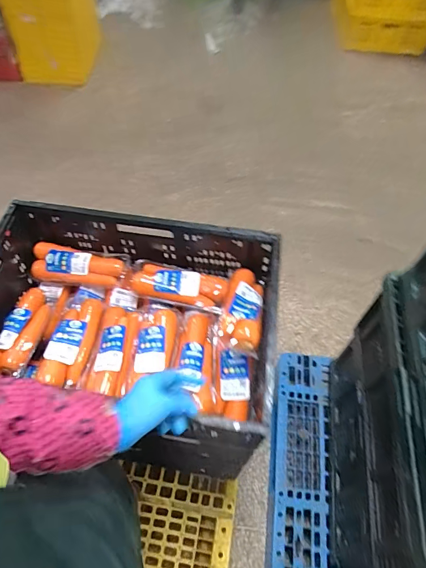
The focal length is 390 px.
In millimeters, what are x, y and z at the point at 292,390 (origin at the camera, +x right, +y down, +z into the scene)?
(273, 367, 1350)

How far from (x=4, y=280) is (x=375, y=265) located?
144.2 cm

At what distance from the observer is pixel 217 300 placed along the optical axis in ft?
2.869

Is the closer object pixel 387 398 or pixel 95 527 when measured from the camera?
pixel 95 527

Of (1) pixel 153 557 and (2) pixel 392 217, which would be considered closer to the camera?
(1) pixel 153 557

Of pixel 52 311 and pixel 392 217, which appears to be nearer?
pixel 52 311

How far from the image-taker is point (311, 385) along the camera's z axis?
1.373 metres

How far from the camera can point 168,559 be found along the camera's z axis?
1089 millimetres

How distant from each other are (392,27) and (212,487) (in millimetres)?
2477

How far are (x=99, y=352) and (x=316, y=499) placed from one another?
33.12 inches

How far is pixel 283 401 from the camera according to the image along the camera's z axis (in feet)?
4.393

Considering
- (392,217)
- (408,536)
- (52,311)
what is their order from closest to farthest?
(408,536) < (52,311) < (392,217)

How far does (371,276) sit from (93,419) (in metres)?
1.480

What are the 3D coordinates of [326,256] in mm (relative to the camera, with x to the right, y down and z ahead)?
(537, -131, 1856)

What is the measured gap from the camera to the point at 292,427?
1321 millimetres

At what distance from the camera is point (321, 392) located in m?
1.353

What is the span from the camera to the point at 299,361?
4.561 ft

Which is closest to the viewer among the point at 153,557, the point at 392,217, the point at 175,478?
the point at 153,557

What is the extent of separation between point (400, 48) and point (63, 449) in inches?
108.55

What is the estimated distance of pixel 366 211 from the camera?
6.122 feet

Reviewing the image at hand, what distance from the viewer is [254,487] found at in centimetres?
132.6

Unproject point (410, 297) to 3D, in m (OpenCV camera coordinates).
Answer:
(0.419, 0.028, 0.828)

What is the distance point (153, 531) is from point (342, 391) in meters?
0.694
